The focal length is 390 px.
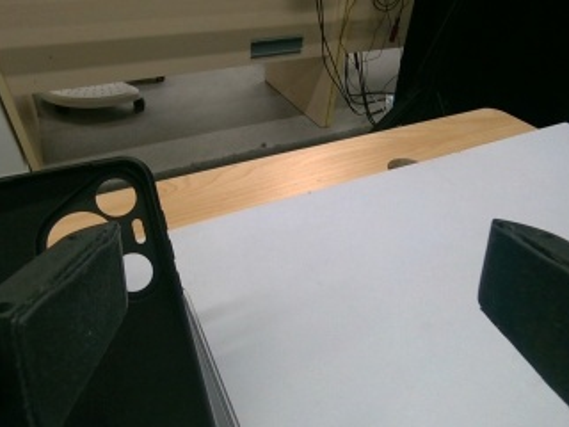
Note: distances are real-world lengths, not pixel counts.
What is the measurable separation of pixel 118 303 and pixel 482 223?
348 millimetres

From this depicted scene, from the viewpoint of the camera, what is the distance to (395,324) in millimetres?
266

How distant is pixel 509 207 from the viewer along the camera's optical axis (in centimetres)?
37.9

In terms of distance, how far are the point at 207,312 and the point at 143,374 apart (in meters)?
0.092

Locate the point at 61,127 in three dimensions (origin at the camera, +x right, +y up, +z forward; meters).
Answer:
(-0.958, 0.370, 1.595)

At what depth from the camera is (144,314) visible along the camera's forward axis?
0.556 ft

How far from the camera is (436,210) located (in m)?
0.364

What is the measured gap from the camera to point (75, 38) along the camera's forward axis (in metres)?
1.094

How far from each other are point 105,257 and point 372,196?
0.319 meters

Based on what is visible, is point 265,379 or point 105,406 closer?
point 105,406

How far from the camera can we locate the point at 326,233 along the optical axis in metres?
0.327

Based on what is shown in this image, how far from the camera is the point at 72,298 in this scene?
0.218ft

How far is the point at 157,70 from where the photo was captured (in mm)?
1281

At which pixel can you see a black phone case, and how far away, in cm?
[152,342], 16.9 cm

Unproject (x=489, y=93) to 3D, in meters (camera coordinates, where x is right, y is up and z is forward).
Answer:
(0.760, 0.446, 1.469)

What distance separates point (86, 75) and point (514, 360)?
1.314 m

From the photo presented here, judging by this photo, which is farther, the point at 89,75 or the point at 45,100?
the point at 45,100

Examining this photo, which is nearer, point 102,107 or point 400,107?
point 400,107
